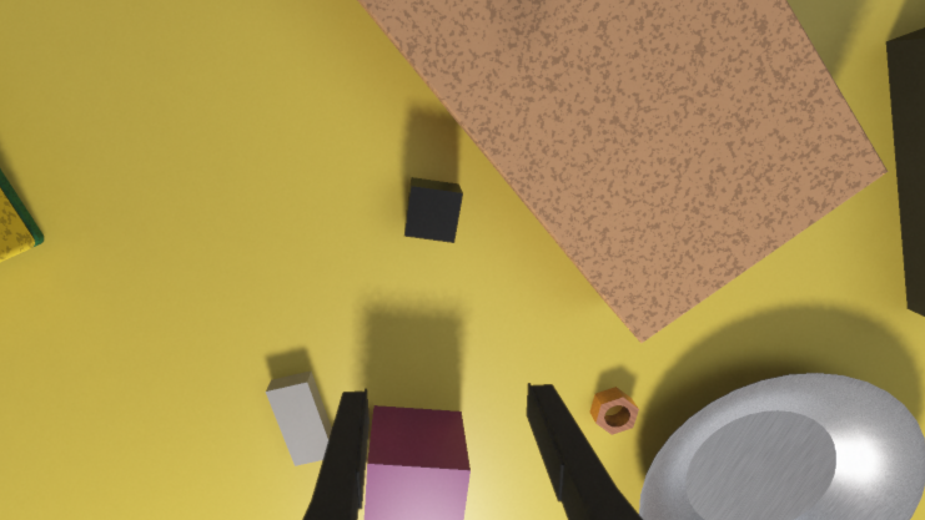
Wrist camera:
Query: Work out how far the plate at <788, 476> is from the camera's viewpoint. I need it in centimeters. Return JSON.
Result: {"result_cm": 29.2}
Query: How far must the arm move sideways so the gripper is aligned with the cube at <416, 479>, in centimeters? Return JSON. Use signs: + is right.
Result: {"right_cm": -0.6}
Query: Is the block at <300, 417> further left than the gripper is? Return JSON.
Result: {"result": true}
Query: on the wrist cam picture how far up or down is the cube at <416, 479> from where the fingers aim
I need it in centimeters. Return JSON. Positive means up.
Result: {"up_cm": -8.4}
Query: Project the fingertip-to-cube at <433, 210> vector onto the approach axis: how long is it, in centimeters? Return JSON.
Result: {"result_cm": 9.1}
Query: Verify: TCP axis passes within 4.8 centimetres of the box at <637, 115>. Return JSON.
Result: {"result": false}
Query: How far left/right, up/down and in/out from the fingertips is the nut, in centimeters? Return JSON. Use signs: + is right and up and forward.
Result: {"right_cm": 9.8, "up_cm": -8.1, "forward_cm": 10.4}
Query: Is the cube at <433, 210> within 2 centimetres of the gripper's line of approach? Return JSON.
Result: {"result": false}
